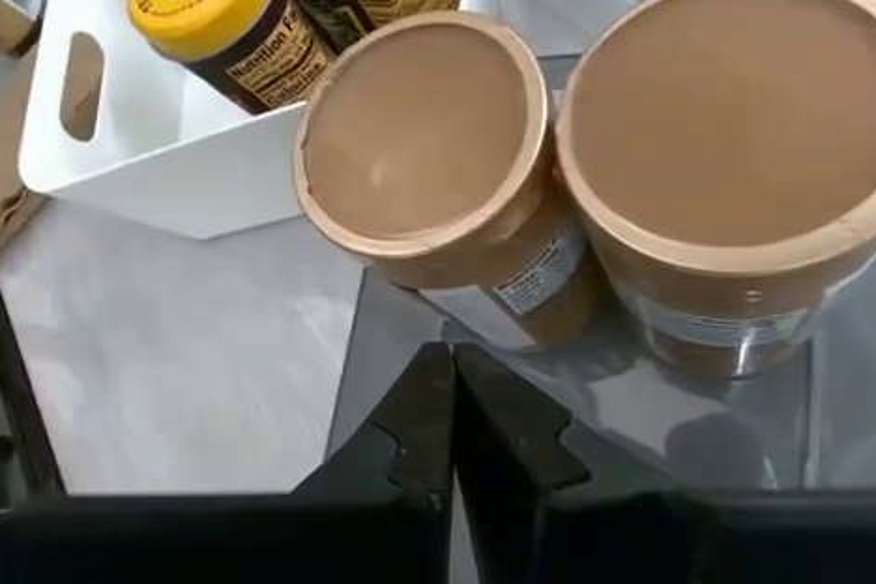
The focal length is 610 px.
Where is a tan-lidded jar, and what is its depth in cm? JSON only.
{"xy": [755, 118], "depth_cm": 10.4}
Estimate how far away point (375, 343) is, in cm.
24.9
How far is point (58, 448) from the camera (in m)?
0.31
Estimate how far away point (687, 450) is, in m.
0.19
